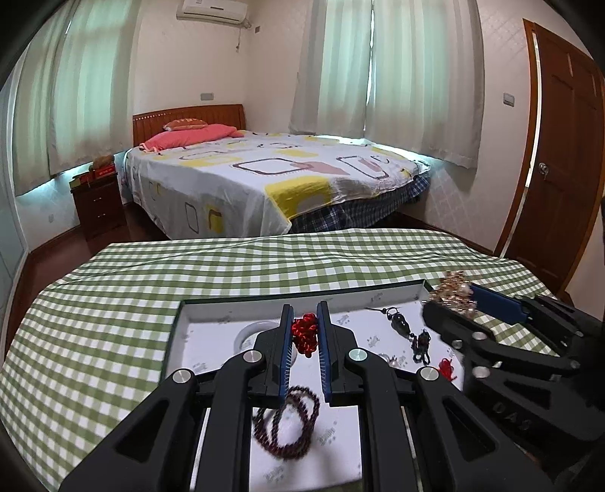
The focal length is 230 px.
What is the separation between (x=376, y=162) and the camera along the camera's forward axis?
3.721ft

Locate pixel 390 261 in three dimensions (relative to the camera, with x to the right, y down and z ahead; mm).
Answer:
(155, 15, 401)

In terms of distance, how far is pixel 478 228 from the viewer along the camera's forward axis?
1.374m

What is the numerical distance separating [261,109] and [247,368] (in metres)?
2.778

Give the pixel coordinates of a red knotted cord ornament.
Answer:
(305, 335)

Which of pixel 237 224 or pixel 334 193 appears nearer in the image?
pixel 237 224

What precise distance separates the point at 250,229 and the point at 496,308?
519 mm

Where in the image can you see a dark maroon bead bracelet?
(289,424)

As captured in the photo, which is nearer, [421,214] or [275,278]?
[275,278]

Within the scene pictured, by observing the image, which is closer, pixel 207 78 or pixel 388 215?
pixel 388 215

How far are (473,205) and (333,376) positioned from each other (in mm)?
1804

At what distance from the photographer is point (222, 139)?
185.5cm

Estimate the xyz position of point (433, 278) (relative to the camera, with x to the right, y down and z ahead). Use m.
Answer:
(0.224, 0.044, 0.359)

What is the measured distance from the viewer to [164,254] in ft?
1.382

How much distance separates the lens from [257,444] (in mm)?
147

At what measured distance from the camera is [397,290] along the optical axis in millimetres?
303

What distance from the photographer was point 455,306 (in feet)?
0.436

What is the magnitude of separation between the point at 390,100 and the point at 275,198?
1.465 meters

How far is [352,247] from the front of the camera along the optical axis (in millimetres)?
475
